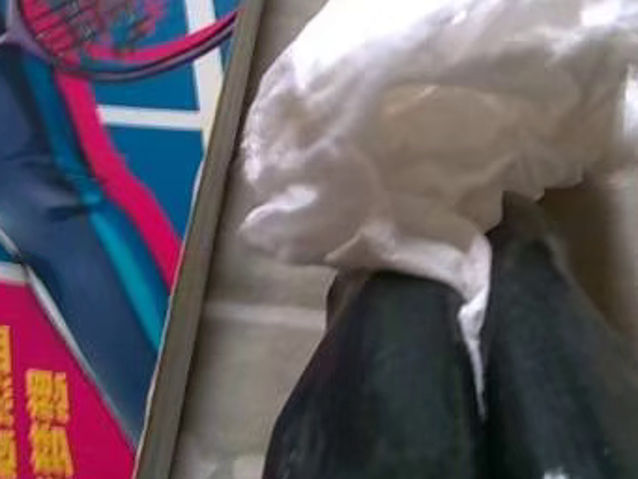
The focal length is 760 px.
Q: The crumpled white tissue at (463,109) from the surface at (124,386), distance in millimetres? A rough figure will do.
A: 65 mm
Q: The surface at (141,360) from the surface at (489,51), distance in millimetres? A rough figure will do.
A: 68 mm
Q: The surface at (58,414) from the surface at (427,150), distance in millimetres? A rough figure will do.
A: 69 mm
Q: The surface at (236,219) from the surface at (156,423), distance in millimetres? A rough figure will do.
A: 32 mm
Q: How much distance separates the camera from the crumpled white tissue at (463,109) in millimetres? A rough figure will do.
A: 78 mm
